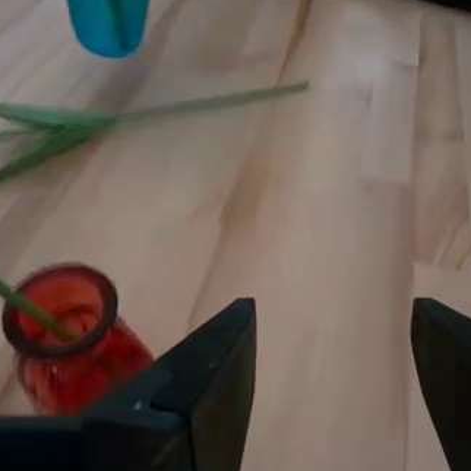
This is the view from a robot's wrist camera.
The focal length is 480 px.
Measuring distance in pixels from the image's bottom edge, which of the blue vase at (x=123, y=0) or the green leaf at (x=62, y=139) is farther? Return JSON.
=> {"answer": "the blue vase"}
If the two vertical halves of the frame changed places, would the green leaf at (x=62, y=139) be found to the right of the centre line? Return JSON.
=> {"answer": "yes"}
